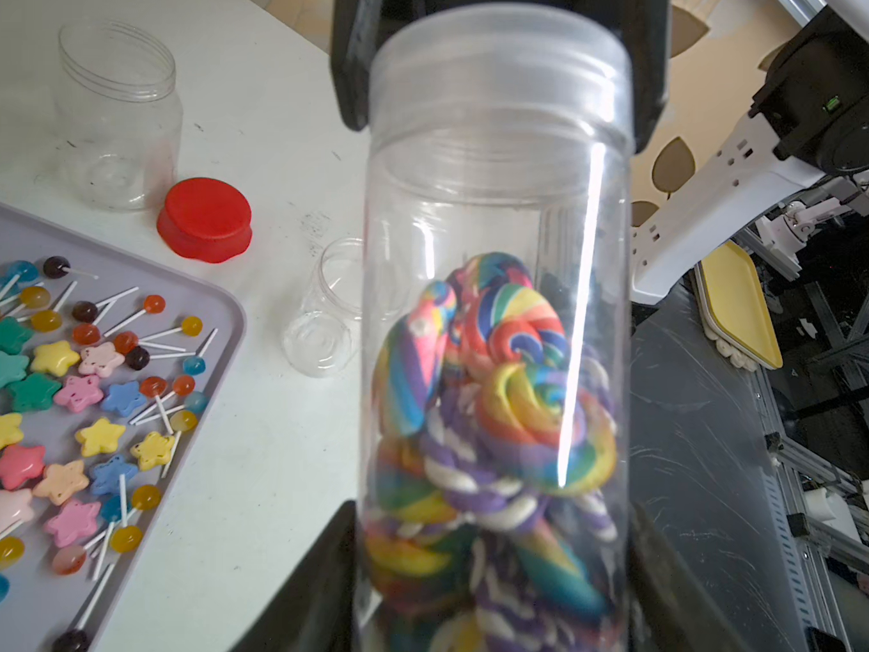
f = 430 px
Answer down or up: on screen, which way is the jar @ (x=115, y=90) from the red lid? -> up
Which horizontal direction must the red lid itself travel to be centred in the picture? -> right
